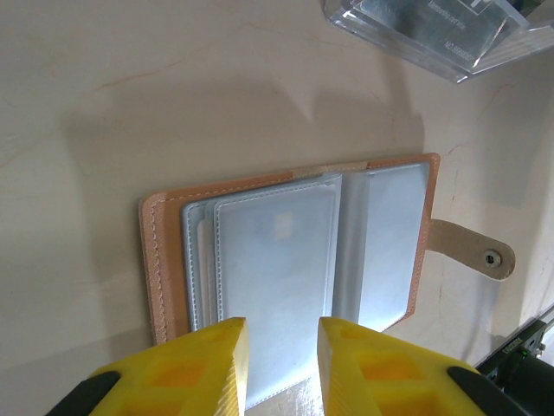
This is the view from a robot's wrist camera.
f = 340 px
[request] In this picture, how far from the camera is the spot at <512, 174>?
(A) 53.6cm
(B) 26.7cm
[reply] (B)
[request] Depth estimate for the spot at <36, 146>, please.
(A) 3.7cm
(B) 8.6cm
(C) 5.6cm
(D) 2.4cm
[reply] (B)
[request] Measure the spot at <276, 389> to the spot at <412, 224>, straight line.
(A) 17.2cm
(B) 10.7cm
[reply] (B)
[request] What's the z-distance of the spot at <410, 341> from the camera?
(A) 24.0cm
(B) 36.9cm
[reply] (A)
[request] depth check: the spot at <142, 59> beyond the spot at <276, 389>?
(A) Yes
(B) No
[reply] (B)
